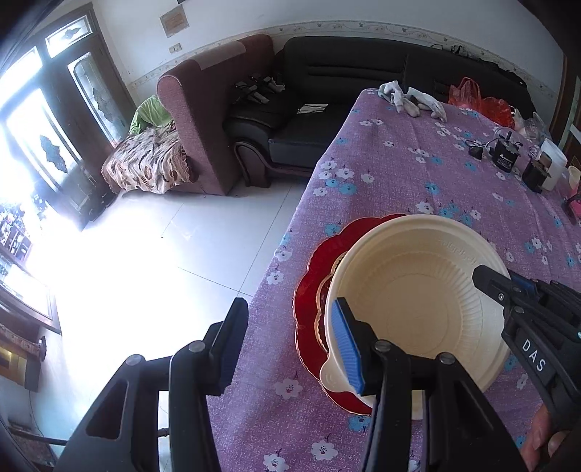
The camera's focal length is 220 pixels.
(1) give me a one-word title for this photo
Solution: tableware
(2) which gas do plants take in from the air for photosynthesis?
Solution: carbon dioxide
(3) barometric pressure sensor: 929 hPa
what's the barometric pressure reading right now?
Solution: 929 hPa
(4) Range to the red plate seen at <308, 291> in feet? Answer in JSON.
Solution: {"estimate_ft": 0.7}
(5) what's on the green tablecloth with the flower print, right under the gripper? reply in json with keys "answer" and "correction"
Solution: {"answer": "a cream bowl and a red plate", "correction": "the flowery tablecloth is purple, not green"}
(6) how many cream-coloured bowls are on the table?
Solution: there is one cream-coloured bowl on the table.
